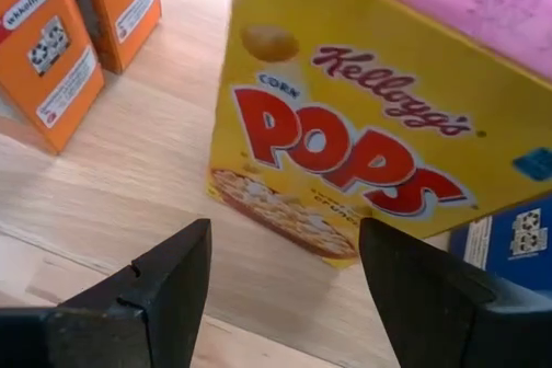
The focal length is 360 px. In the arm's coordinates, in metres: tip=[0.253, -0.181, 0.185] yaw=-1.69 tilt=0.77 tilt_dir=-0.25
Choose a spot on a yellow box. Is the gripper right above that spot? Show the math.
Yellow box: pixel (359, 138)
Going straight down, the gripper lands at: (266, 258)
Gap right in the image ≈ 0.008 m
Gap up in the image ≈ 0.011 m
Image right, in the arm's axes = (cos(yaw), sin(yaw)) = (cos(-1.69), sin(-1.69)) = (-0.119, -0.993)
Image up, in the arm's axes = (-sin(yaw), cos(yaw)) = (0.993, -0.119)
Move = gap right × image right + gap up × image up = 0.008 × (-0.119, -0.993) + 0.011 × (0.993, -0.119) = (0.010, -0.009) m
New position = tip + move = (0.253, -0.181) + (0.010, -0.009) = (0.263, -0.190) m
Distance to move = √(0.010² + (-0.009)²) = 0.013 m
Lined up (within 0.02 m)? 0.013 < 0.02, so yes
